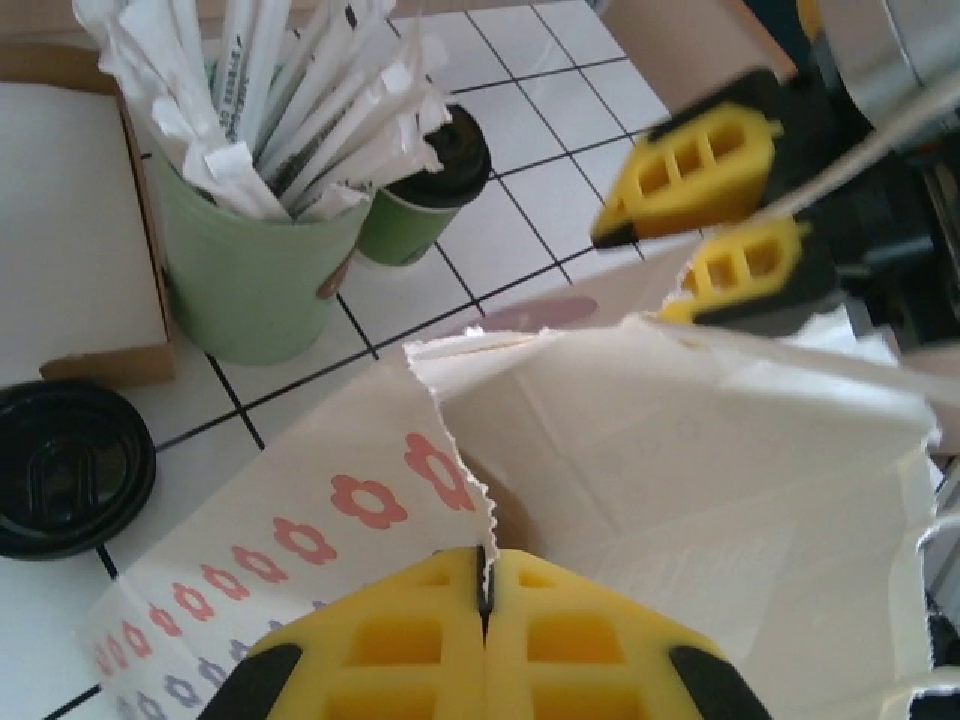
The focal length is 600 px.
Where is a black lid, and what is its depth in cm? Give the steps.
Location: (78, 458)
Edges: (78, 381), (78, 552)
Size in the image = 552 - 381 = 171 px
True size ≈ 8.8 cm
Depth = focal length × true size / size in the image = 600 × 8.8 / 171 = 30.9 cm
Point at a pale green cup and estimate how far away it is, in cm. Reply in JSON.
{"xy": [255, 285], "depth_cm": 30.8}
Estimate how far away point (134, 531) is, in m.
0.330
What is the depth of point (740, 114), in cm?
17.0
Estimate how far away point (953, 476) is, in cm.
63.9
